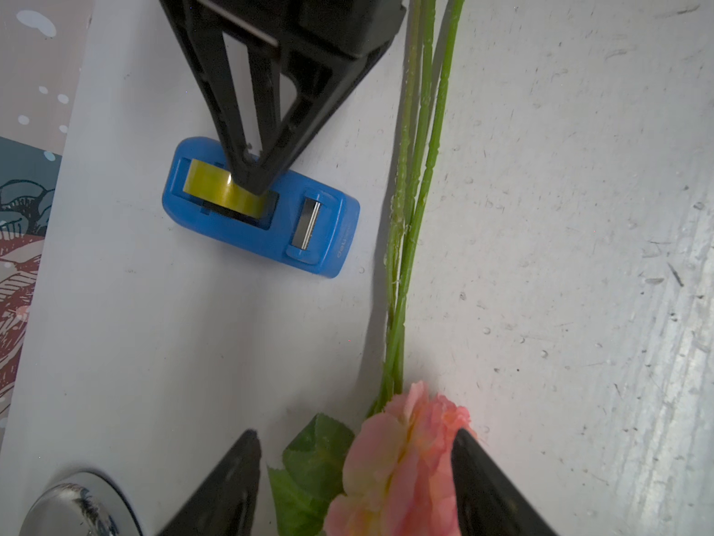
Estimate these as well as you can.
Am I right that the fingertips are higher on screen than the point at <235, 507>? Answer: yes
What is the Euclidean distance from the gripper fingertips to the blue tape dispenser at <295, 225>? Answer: 12.2 cm
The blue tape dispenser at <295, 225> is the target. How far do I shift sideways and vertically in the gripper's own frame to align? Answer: left 3.4 cm, up 2.6 cm
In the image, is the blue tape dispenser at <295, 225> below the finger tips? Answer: no
